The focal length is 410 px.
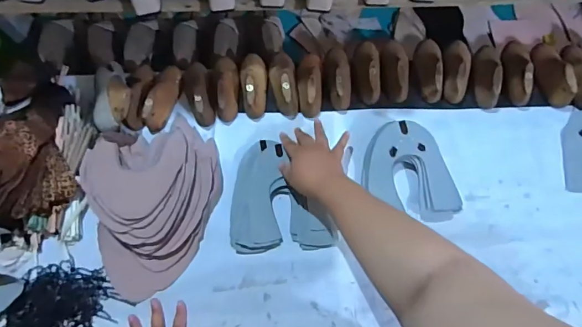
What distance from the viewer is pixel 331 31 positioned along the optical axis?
102.3cm

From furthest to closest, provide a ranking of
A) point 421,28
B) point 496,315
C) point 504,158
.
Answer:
point 421,28
point 504,158
point 496,315

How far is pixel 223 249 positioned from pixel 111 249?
189mm

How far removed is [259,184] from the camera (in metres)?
0.719

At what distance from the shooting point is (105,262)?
0.700m

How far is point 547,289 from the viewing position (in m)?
0.666

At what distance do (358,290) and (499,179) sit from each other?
0.329 metres

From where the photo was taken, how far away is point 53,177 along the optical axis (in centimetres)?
70.3

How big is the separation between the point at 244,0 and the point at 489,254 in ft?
2.051

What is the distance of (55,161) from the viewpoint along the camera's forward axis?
0.715m

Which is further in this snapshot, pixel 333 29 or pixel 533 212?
pixel 333 29

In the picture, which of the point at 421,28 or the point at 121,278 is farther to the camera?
the point at 421,28

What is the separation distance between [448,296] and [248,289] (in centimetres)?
37.7

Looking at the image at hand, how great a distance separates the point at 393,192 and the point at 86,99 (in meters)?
0.607

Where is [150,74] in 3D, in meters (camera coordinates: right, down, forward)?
(-0.279, -0.176, 0.819)

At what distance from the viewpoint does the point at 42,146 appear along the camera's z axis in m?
0.717

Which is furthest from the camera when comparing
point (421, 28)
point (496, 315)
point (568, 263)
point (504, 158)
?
point (421, 28)

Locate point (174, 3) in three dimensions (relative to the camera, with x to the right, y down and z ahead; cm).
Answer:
(-21.4, -29.5, 76.2)

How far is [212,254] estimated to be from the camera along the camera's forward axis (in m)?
0.704

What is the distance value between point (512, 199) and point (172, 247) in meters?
0.593

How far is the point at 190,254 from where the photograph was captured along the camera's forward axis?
0.704m

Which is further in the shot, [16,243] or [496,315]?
[16,243]

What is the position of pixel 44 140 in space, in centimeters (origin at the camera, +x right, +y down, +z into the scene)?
(-43.2, -4.0, 72.5)
